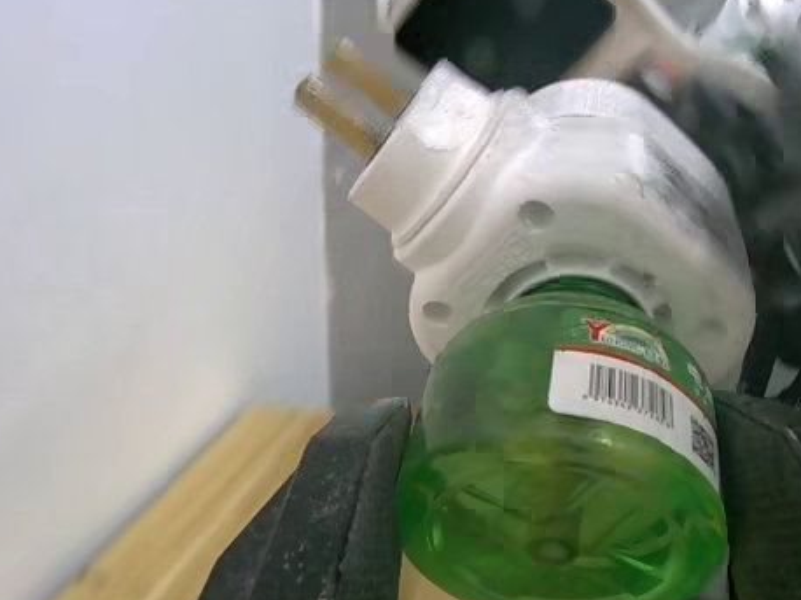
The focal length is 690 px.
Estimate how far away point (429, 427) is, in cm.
8.5
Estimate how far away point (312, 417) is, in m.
0.564
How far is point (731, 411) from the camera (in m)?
0.089
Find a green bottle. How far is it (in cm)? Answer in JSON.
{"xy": [560, 499], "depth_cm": 8.1}
